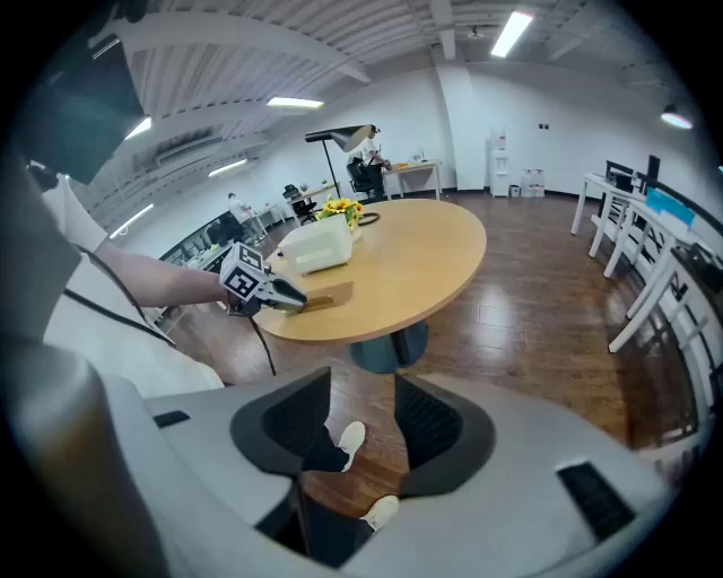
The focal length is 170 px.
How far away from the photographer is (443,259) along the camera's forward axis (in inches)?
15.41

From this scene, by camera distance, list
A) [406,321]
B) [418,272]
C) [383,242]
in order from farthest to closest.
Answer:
[383,242], [418,272], [406,321]

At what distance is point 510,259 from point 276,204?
18.107 feet

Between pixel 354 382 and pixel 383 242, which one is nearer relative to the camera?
pixel 383 242

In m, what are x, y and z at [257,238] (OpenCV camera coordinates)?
(-2.715, -1.250, 3.886)

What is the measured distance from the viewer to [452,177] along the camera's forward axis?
3.041 m

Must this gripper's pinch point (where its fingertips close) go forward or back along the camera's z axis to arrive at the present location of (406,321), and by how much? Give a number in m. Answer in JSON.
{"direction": "forward", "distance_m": 0.195}

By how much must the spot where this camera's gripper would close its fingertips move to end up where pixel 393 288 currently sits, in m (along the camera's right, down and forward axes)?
(0.074, -0.051, 0.262)

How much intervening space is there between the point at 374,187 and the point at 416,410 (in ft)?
10.376

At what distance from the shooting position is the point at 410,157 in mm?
3028

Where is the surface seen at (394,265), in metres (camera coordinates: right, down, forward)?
(0.082, -0.055, 0.430)

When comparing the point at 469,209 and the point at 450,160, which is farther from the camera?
the point at 450,160

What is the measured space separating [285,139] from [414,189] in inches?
136.25

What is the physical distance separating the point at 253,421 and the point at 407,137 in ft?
13.998

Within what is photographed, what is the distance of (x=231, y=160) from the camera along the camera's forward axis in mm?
3311

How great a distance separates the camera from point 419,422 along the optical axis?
0.252ft

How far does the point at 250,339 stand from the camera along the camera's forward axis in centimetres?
136.0

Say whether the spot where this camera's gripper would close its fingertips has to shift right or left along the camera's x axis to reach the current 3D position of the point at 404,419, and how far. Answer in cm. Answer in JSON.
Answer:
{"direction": "right", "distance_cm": 3.4}

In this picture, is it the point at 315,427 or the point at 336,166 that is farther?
the point at 336,166

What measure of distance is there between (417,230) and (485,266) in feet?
3.888

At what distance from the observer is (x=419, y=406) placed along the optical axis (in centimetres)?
7.8

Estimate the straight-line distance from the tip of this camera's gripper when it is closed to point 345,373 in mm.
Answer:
964

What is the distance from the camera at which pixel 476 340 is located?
2.883ft

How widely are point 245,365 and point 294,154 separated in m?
4.683

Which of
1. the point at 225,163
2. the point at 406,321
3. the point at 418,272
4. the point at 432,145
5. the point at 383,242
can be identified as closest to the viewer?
the point at 406,321

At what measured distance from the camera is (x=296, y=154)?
11.365ft

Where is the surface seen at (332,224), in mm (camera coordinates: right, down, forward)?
(-86, -182, 468)
